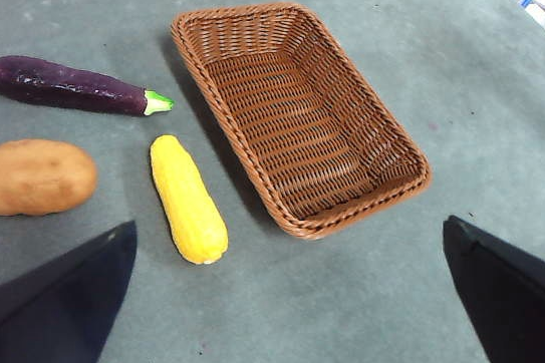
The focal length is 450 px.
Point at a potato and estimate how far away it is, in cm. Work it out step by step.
Pixel: (28, 175)
Edges: (32, 139), (32, 214)
Apparent size = 214 - 139 = 75 px
True size ~ 6.0 cm
Distance = focal length * true size / apparent size = 450 * 6.0 / 75 = 36.0 cm
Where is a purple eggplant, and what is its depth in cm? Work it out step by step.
Pixel: (26, 79)
Edges: (75, 107), (81, 71)
Apparent size = sqrt((81 - 75)**2 + (107 - 71)**2) = 36 px
True size ~ 3.7 cm
Distance = focal length * true size / apparent size = 450 * 3.7 / 36 = 46.2 cm
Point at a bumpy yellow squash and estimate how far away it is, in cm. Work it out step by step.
Pixel: (198, 228)
Edges: (165, 209), (206, 190)
Apparent size = sqrt((206 - 165)**2 + (209 - 190)**2) = 45 px
True size ~ 3.9 cm
Distance = focal length * true size / apparent size = 450 * 3.9 / 45 = 39.0 cm
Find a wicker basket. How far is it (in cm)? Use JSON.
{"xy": [327, 157], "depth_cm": 51.9}
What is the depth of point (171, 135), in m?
0.45
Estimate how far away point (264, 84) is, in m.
0.56
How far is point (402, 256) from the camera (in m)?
0.48
